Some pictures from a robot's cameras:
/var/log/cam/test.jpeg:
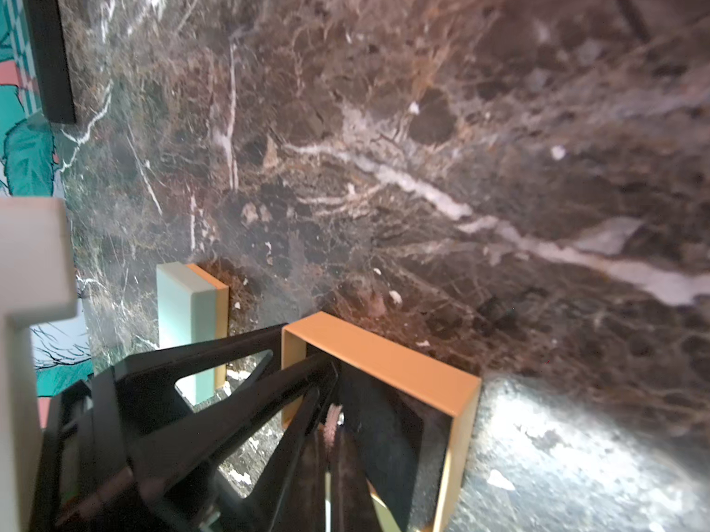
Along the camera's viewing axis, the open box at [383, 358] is 12.0 cm out.
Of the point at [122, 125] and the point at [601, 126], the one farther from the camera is the point at [122, 125].
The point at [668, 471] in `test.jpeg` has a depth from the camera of 9.0 cm.
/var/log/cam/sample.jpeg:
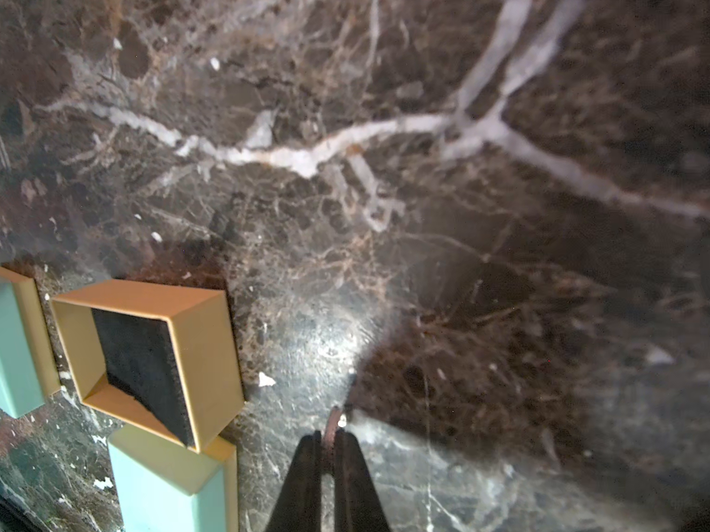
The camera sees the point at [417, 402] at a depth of 9.8 cm.
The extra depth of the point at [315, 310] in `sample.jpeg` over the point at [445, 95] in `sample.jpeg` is 2.7 cm.
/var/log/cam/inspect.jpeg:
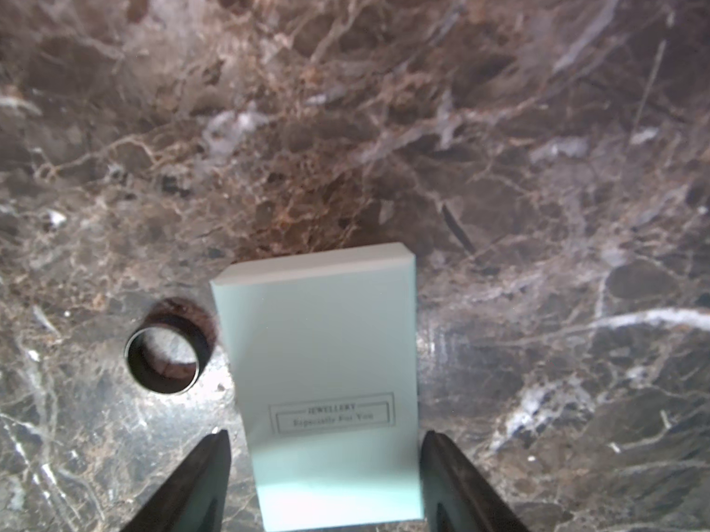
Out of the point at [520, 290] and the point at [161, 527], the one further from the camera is the point at [520, 290].
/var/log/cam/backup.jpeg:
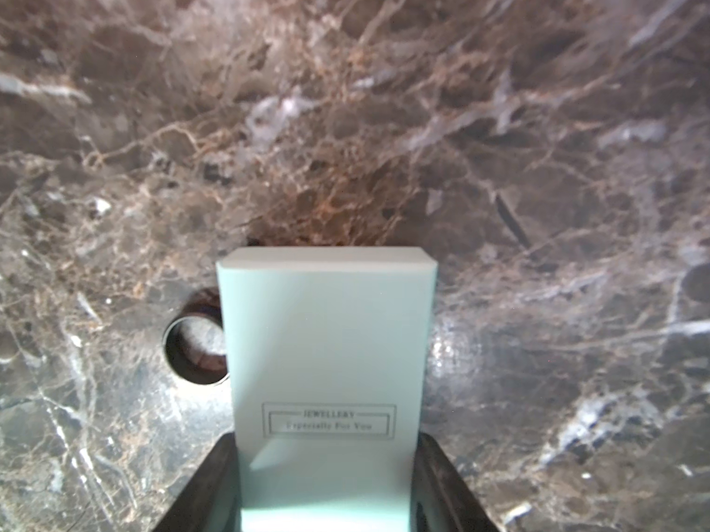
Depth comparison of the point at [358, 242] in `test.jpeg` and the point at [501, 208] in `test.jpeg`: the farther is the point at [358, 242] in `test.jpeg`.
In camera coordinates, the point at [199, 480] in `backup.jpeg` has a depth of 7.1 cm.
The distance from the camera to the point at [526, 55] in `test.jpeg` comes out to 9.4 cm.
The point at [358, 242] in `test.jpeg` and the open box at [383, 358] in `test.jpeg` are 4.6 cm apart.
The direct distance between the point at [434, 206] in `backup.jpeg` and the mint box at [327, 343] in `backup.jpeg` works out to 4.5 cm.
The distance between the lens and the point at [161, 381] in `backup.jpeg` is 9.9 cm.
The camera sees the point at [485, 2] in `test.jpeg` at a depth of 9.8 cm.
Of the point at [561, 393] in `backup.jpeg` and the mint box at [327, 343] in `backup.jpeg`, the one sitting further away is the point at [561, 393] in `backup.jpeg`.
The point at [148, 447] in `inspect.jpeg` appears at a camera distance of 10.3 cm.
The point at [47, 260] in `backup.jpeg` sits 8.8 cm from the camera.
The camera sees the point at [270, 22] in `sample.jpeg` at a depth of 8.5 cm.
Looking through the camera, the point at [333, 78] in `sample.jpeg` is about 8.3 cm away.
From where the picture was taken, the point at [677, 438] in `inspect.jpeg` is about 12.2 cm away.
